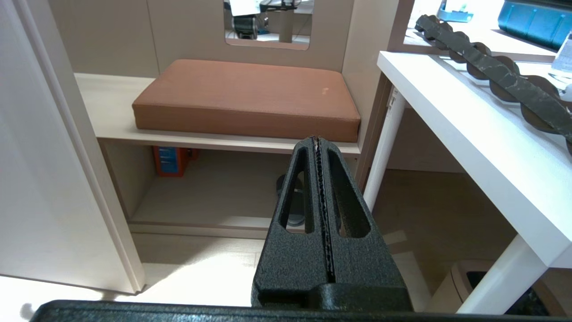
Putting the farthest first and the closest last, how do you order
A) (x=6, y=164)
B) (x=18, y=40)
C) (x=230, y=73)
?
(x=230, y=73)
(x=6, y=164)
(x=18, y=40)

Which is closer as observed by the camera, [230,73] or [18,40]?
[18,40]

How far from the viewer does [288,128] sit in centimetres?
85.9

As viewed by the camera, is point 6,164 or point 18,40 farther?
point 6,164

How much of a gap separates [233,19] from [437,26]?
74.1 centimetres

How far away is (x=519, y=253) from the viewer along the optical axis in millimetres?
312

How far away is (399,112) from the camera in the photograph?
2.245 ft

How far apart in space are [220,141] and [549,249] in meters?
0.75

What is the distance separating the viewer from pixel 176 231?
41.31 inches

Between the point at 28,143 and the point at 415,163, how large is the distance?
4.913ft

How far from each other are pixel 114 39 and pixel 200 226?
807mm

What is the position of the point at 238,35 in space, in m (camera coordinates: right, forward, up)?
(-0.194, 1.131, 0.516)

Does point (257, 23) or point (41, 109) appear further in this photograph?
point (257, 23)

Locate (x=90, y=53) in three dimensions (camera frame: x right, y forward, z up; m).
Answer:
(-0.794, 1.137, 0.448)

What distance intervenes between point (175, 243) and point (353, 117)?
2.472ft

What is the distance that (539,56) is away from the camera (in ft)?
2.22

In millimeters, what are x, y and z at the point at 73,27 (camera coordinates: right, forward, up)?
(-823, 1078, 529)

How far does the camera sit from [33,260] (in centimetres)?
82.1

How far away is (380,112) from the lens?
767 millimetres

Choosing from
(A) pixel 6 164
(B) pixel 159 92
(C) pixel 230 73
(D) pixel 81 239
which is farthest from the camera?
(C) pixel 230 73

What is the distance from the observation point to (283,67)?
3.762 feet

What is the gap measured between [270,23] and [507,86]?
91.6 centimetres

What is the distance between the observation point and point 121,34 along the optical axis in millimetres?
1095
